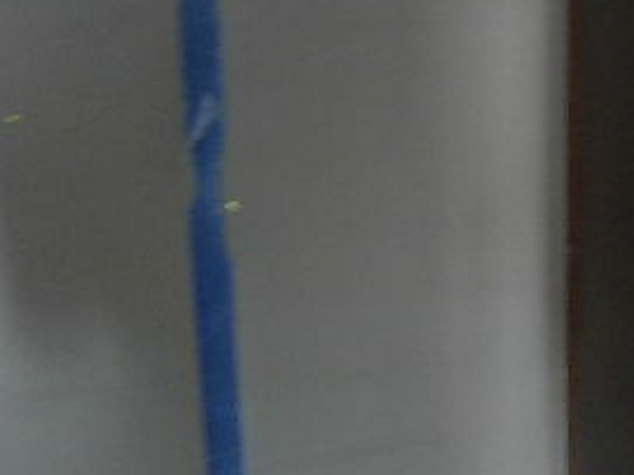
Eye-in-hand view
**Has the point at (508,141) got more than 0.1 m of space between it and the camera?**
yes

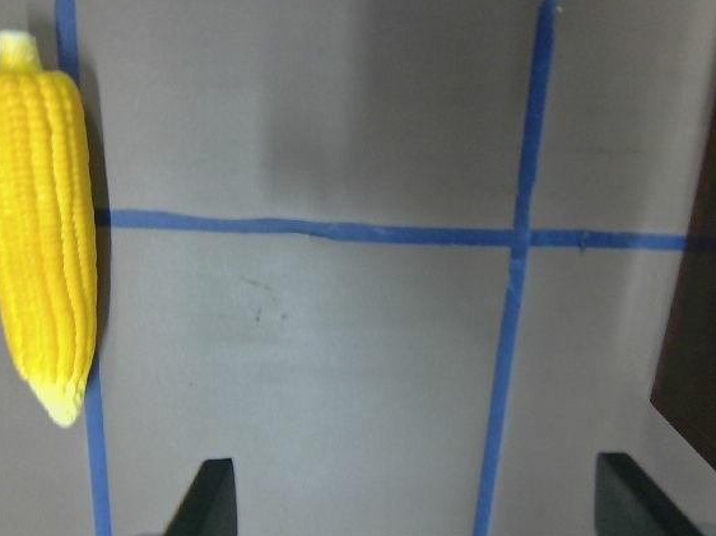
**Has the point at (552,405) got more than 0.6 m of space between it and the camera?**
no

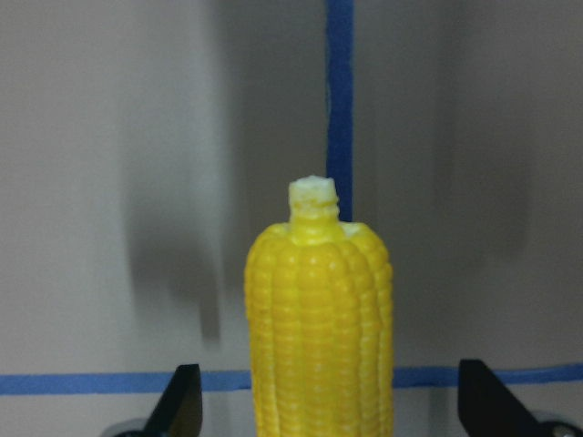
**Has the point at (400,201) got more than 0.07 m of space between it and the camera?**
yes

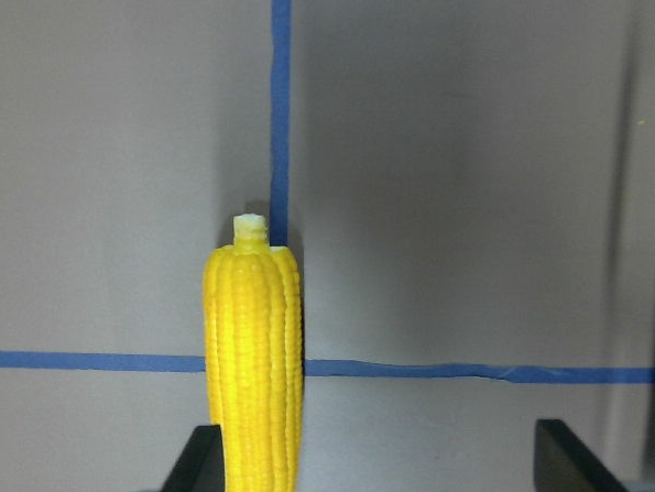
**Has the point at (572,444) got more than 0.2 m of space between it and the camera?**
no

